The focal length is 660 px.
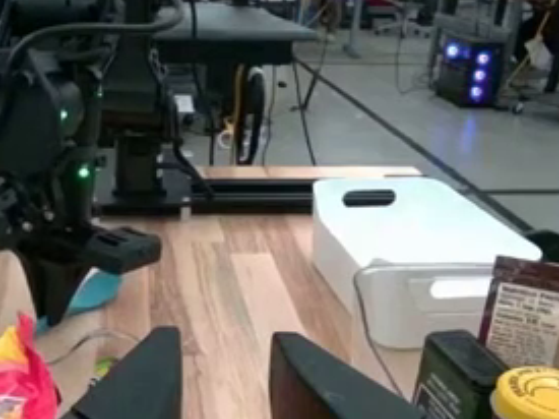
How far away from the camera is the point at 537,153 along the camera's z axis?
4.26 metres

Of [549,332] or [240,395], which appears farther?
[240,395]

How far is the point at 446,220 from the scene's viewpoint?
26.50 inches

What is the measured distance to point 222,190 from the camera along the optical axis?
32.95 inches

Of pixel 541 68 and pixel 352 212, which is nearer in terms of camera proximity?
pixel 352 212

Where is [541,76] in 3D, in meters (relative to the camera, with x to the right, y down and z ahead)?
(1.941, -0.997, 5.454)

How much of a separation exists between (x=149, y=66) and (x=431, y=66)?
16.920ft

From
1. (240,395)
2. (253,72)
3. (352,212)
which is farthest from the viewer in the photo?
(253,72)

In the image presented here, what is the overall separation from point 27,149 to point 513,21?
5.13 meters

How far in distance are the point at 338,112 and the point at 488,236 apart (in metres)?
4.20

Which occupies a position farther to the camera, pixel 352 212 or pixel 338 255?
pixel 352 212

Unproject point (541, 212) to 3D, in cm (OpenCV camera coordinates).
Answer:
(122.4, 2.2, 339.9)

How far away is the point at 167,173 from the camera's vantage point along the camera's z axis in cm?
82.6

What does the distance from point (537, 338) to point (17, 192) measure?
356mm

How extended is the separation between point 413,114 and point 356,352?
4.48m

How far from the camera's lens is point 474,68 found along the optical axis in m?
5.09

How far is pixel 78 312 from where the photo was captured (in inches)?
22.07

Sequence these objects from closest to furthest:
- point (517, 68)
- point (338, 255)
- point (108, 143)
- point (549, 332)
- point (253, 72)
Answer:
1. point (549, 332)
2. point (338, 255)
3. point (108, 143)
4. point (253, 72)
5. point (517, 68)

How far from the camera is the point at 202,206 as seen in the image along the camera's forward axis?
0.79 meters

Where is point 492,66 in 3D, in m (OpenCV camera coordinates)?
(1.487, -1.015, 5.099)

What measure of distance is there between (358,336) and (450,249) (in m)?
0.11

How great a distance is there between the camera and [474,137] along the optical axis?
4.49 meters

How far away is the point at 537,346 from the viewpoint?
0.45 m
